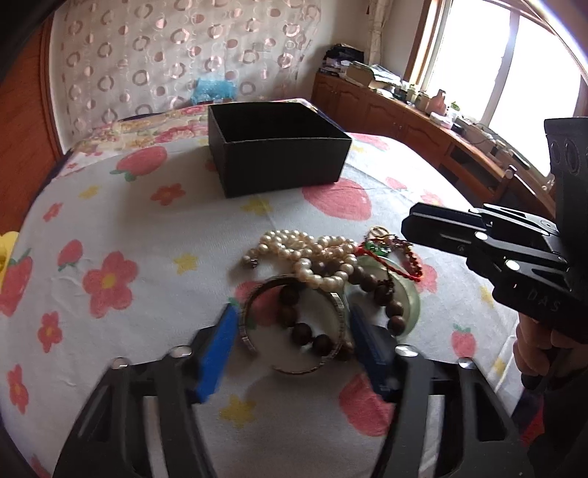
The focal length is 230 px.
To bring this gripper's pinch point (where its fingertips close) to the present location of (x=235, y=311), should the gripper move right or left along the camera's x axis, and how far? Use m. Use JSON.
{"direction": "left", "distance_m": 0.030}

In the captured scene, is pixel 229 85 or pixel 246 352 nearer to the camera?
pixel 246 352

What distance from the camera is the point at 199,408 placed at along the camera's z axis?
0.307 ft

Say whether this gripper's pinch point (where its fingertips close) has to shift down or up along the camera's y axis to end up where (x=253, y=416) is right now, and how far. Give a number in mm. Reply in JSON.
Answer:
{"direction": "down", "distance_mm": 56}

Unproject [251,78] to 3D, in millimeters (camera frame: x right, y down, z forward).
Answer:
(-370, -1522, 1559)

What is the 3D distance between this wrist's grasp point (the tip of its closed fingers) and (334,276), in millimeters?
31

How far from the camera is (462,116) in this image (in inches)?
42.71

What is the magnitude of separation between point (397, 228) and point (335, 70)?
215.3 cm

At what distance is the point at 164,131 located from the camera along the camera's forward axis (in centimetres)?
87.6

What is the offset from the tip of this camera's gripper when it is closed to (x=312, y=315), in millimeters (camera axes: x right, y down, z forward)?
(13, 8, 13)

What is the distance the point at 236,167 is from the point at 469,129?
5.565 ft

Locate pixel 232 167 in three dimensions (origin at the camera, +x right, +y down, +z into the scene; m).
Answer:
(-0.051, -0.069, 0.176)

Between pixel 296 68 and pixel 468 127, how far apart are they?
1.558 metres

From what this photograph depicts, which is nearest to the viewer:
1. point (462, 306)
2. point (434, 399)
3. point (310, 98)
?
point (434, 399)

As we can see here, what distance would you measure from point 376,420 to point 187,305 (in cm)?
14.0

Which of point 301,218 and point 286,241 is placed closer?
point 286,241

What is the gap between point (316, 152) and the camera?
200mm

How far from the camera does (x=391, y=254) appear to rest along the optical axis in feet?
0.629

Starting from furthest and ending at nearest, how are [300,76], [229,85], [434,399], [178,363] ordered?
[300,76]
[229,85]
[434,399]
[178,363]

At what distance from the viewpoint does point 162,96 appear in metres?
1.337

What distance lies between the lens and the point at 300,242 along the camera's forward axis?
16.2 cm

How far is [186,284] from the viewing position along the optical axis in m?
0.141

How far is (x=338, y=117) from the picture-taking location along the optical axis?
1.712 metres

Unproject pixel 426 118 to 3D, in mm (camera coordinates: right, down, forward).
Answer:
(815, -805, 1038)

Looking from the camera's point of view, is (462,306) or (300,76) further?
(300,76)

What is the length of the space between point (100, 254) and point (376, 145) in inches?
17.00

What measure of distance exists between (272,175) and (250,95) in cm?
202.3
